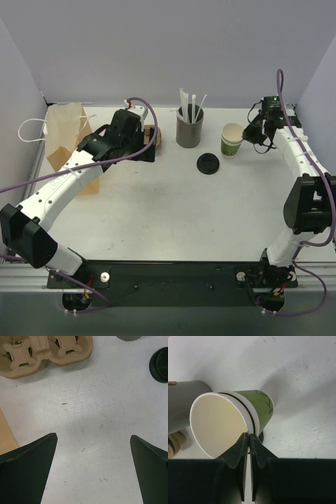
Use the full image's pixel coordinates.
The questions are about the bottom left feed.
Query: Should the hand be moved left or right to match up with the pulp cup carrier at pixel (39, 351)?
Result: Left, no doubt.
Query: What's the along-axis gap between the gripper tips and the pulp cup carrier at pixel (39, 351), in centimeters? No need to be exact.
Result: About 20 centimeters along the axis.
